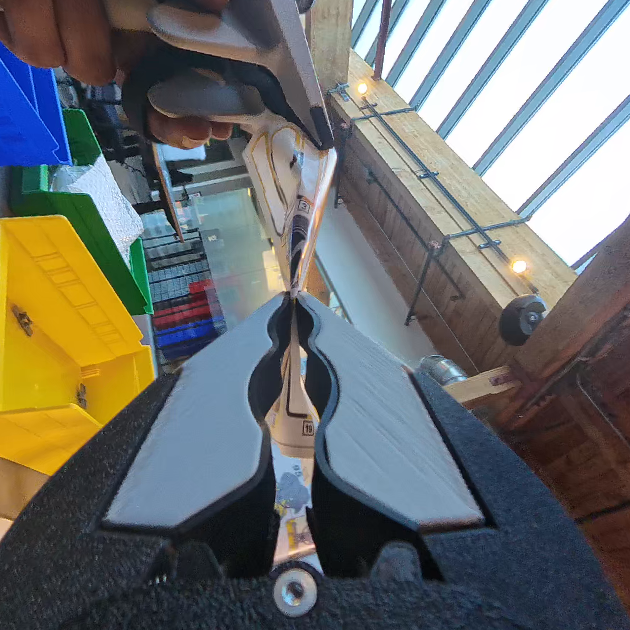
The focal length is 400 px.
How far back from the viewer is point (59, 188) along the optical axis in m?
0.598

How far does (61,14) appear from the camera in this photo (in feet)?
0.524

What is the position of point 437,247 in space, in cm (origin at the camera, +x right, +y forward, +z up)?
(118.2, 401.7, 63.9)

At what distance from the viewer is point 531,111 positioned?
14.775ft

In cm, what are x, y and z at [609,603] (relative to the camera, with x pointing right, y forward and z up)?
(4.0, 5.4, -4.0)

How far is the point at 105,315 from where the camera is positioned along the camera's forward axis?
1.713 feet

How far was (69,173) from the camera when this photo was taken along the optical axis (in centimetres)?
60.3

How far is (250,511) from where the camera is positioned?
6.8 cm

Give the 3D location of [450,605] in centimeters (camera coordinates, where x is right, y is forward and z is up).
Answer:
(1.7, 4.9, -3.7)

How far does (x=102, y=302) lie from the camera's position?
503 mm

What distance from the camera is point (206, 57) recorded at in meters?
0.187

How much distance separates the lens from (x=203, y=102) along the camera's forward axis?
0.175 m
